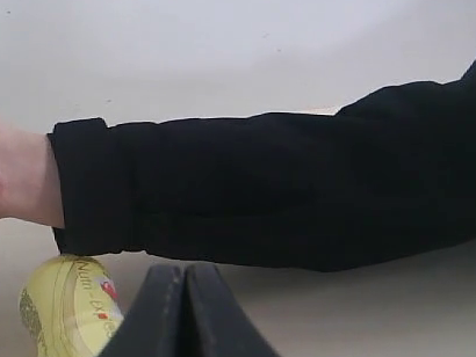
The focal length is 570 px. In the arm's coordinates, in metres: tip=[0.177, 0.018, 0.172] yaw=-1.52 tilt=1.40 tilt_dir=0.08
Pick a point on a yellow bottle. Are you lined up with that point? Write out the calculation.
Yellow bottle: pixel (71, 320)
Where the gripper would land if lowered vertically: below the picture
Error right in the picture ~ -0.080 m
Error up in the picture ~ 0.150 m
Picture right, in the arm's axes = (cos(yaw), sin(yaw)) = (cos(-1.52), sin(-1.52)) = (0.051, -0.999)
Picture up, in the arm's axes = (-sin(yaw), cos(yaw)) = (0.999, 0.051)
Move = error right * picture right + error up * picture up = -0.080 * (0.051, -0.999) + 0.150 * (0.999, 0.051) = (0.146, 0.088) m
Goal = tip + move = (0.177, 0.018) + (0.146, 0.088) = (0.323, 0.106) m
Distance to move = sqrt(0.146**2 + 0.088**2) = 0.170 m
Lined up (within 0.02 m)? 0.170 >= 0.02, so no
